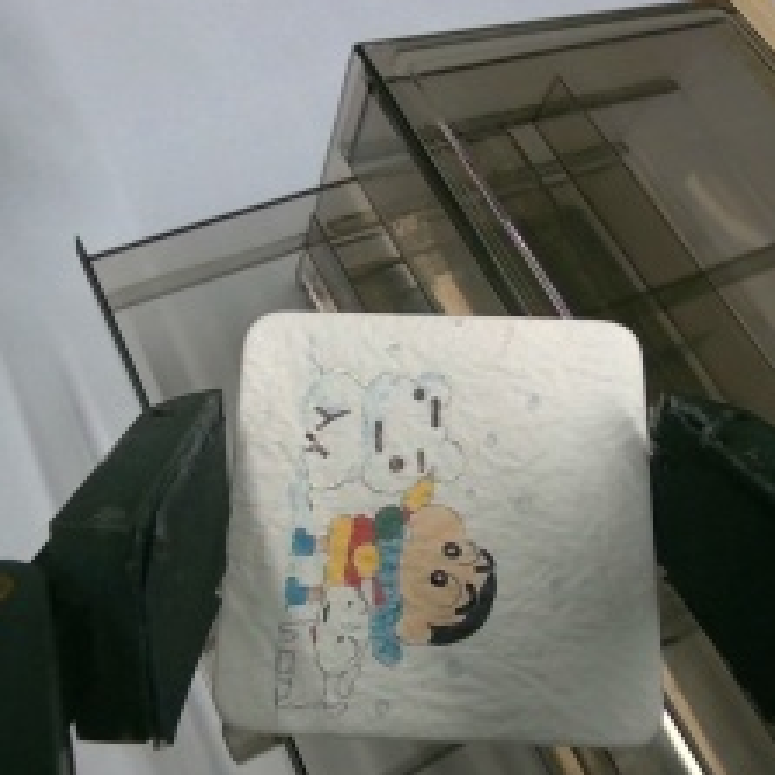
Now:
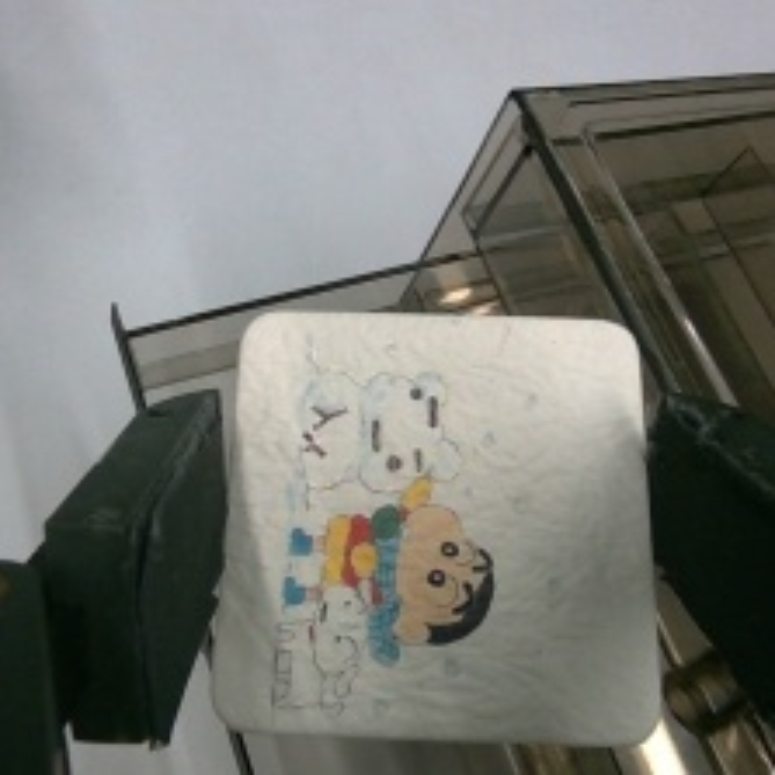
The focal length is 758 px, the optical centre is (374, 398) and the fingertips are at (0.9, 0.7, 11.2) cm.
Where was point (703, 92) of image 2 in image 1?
[505, 36]
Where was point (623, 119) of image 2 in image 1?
[445, 59]
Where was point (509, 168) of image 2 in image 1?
[361, 107]
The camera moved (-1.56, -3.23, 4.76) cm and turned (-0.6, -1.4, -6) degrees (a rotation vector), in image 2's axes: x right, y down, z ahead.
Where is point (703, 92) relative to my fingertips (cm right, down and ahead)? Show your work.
Match in image 1: (505, 36)
Lens distortion: small
With the camera's turn undone = (505, 36) rotated by (0.6, 1.4, 6) degrees = (563, 41)
Disparity in x = 563 - 703 = -140 px
Pixels from centre = 563 - 374 = 189 px
Depth = (focal length · move right - pixels from centre · move ahead) / disparity = (758 · (-1.56) - 189 · 4.76) / (-140) = (-1182.48 - 899.64) / (-140) = -2082.12 / (-140) = 14.9 cm
Right of the camera = (x - centre x) · depth / focal length = (703 - 374) · 14.9 / 758 = 6.5 cm
Down from the camera = (y - centre y) · depth / focal length = (92 - 398) · 14.9 / 758 = -6.0 cm
Offset = (right, down, depth) - fingertips = (6.5, -6.0, 14.9) - (0.9, 0.7, 11.2) = (5.6, -6.7, 3.7) cm
Between the fingers? no
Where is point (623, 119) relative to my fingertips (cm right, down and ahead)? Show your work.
Match in image 1: (445, 59)
Lens distortion: small
With the camera's turn undone = (445, 59) rotated by (0.6, 1.4, 6) degrees = (500, 59)
Disparity in x = 500 - 623 = -123 px
Pixels from centre = 500 - 374 = 126 px
Depth = (focal length · move right - pixels from centre · move ahead) / disparity = (758 · (-1.56) - 126 · 4.76) / (-123) = (-1182.48 - 599.76) / (-123) = -1782.24 / (-123) = 14.5 cm
Right of the camera = (x - centre x) · depth / focal length = (623 - 374) · 14.5 / 758 = 4.8 cm
Down from the camera = (y - centre y) · depth / focal length = (119 - 398) · 14.5 / 758 = -5.3 cm
Offset = (right, down, depth) - fingertips = (4.8, -5.3, 14.5) - (0.9, 0.7, 11.2) = (3.9, -6.0, 3.3) cm
Between the fingers? no
